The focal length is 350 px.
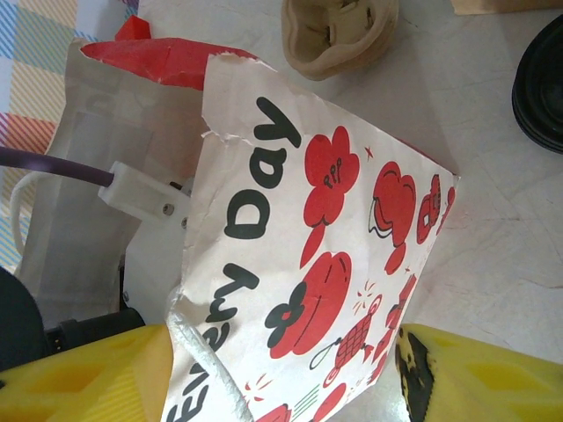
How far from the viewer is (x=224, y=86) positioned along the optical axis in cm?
9.9

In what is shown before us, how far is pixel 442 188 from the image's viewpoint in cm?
25.4

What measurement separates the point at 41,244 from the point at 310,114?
0.544 ft

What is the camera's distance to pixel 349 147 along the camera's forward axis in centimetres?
14.8

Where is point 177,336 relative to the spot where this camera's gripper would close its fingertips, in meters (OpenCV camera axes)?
(-0.030, 0.000, 0.005)

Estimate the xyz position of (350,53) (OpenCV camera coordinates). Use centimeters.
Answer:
(6.2, -13.5, 29.1)

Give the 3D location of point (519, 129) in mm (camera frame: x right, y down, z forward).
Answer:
(185, -63, 262)

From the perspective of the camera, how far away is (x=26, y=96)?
0.585 m

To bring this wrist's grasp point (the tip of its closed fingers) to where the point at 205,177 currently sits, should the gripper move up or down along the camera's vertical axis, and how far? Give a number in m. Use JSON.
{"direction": "up", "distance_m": 0.045}

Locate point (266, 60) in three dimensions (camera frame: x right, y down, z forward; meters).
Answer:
(-0.013, -0.189, 0.428)

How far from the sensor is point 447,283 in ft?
0.955

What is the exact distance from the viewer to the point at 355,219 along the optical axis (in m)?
0.164

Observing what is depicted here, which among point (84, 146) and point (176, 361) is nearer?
point (176, 361)

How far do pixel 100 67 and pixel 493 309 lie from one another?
0.312m

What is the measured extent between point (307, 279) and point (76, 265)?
142 millimetres

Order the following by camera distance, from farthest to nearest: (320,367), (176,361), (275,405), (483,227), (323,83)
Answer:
(323,83)
(483,227)
(320,367)
(275,405)
(176,361)

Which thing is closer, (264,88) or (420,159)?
(264,88)

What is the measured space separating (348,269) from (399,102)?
0.213 metres

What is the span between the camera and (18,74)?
573mm

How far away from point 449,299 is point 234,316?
0.238 meters

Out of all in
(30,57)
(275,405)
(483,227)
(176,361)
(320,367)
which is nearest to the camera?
(176,361)

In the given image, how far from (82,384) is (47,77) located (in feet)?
2.310

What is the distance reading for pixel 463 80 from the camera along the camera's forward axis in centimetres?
28.7

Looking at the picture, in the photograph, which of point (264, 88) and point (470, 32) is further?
point (470, 32)

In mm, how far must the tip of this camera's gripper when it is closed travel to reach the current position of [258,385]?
65

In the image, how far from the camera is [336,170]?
14.2 centimetres

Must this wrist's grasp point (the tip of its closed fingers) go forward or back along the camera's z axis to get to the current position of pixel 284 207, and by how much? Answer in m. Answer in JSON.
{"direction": "forward", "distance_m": 0.030}
